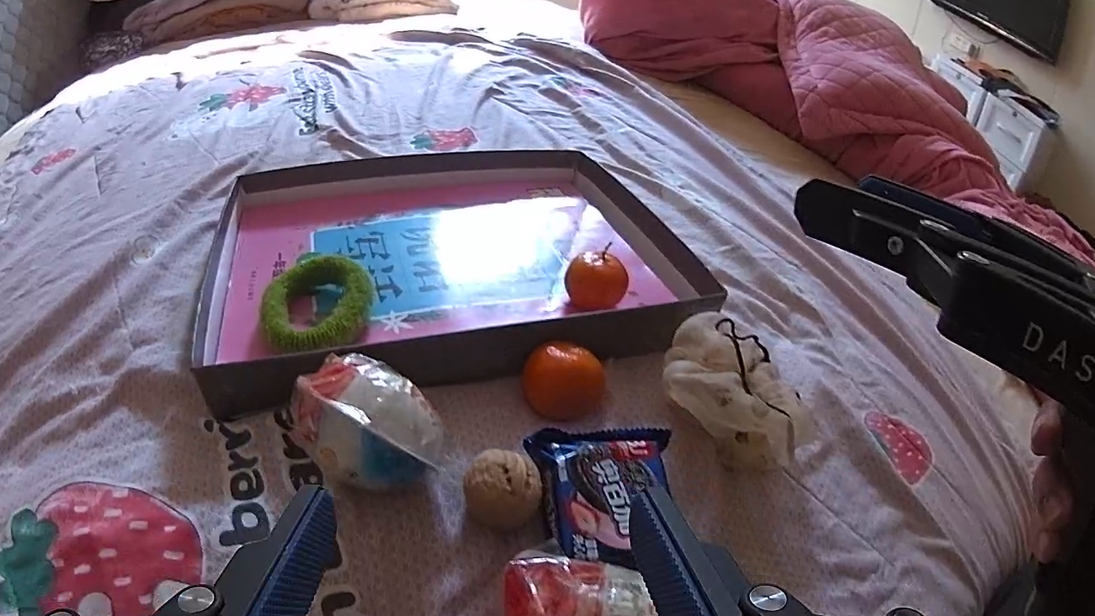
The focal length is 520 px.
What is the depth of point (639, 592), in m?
0.153
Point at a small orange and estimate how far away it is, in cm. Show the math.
Position in the image: (563, 378)
Edges: (522, 381), (605, 381)
Span in pixels = 605 - 522 = 83 px
Actual span ≈ 4.1 cm
Distance = focal length × actual span / span in pixels = 520 × 4.1 / 83 = 25.7 cm
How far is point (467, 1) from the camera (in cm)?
125.2
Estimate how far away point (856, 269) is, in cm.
39.1
